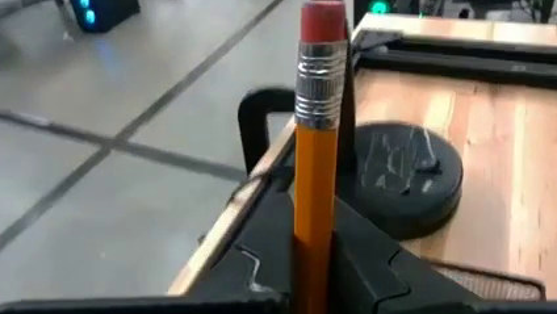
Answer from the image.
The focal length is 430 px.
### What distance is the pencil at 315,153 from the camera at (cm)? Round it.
8 centimetres

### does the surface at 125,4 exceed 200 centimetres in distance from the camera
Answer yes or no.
yes

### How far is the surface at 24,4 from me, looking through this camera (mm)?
3079 millimetres

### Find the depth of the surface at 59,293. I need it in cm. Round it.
140 centimetres

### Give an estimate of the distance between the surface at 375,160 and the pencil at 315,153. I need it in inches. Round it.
12 inches

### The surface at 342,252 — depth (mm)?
75 millimetres

